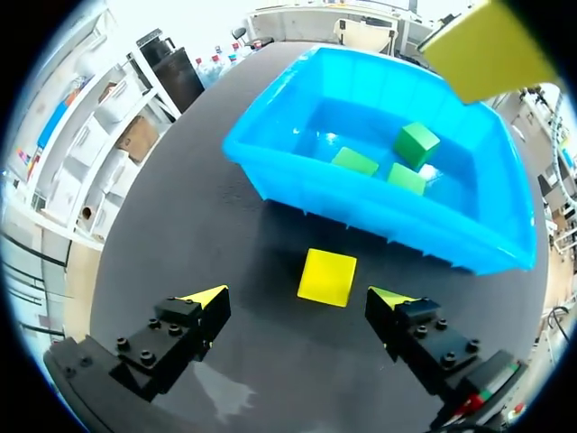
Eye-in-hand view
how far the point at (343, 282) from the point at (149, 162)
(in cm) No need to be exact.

29 centimeters

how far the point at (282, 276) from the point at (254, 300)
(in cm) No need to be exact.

3 centimeters

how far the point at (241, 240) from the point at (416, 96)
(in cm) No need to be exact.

23 centimeters

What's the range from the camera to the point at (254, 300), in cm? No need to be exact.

13 centimeters

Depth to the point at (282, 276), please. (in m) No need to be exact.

0.14 meters

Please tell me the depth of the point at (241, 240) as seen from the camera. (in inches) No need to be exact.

6 inches

